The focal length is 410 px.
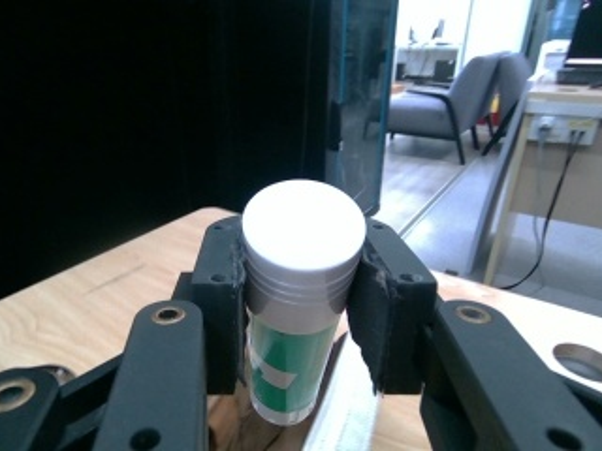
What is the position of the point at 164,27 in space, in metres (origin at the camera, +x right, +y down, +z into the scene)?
(-0.436, -0.635, 1.264)

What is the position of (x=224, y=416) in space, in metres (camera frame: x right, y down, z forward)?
(-0.042, 0.104, 0.219)

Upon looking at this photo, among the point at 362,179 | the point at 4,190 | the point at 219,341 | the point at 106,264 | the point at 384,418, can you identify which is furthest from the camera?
the point at 362,179

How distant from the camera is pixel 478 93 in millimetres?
2895

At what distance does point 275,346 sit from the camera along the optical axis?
10.5 cm

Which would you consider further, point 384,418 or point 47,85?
point 47,85

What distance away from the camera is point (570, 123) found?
4.251ft

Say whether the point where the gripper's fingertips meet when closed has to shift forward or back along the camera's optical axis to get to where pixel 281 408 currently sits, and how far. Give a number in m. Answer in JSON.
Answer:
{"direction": "forward", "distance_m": 0.028}

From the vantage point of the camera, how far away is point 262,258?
0.085 meters

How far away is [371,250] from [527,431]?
0.047 metres

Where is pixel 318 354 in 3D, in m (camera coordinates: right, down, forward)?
(0.005, 0.036, 0.114)

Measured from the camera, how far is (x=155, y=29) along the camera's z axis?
1.236 m

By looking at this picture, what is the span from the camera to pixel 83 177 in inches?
45.42

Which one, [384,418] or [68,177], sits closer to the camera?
[384,418]

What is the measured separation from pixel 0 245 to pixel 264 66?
0.944 metres

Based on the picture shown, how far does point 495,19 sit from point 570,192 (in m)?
3.293

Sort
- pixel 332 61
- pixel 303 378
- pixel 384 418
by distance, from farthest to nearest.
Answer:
pixel 332 61 > pixel 384 418 > pixel 303 378

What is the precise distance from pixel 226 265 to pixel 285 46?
53.35 inches

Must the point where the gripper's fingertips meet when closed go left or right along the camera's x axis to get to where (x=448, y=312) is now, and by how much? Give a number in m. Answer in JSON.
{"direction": "right", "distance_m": 0.028}

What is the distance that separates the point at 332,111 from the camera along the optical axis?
147.2cm

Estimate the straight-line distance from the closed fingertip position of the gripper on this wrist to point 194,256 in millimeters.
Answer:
463

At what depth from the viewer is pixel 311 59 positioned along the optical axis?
1.348 metres

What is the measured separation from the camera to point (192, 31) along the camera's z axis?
1284mm

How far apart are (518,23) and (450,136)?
1837mm

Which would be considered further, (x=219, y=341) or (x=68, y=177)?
(x=68, y=177)

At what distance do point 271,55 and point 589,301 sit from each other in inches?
56.68

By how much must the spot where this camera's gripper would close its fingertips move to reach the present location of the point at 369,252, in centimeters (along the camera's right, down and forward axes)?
(1.7, -0.3, -2.1)
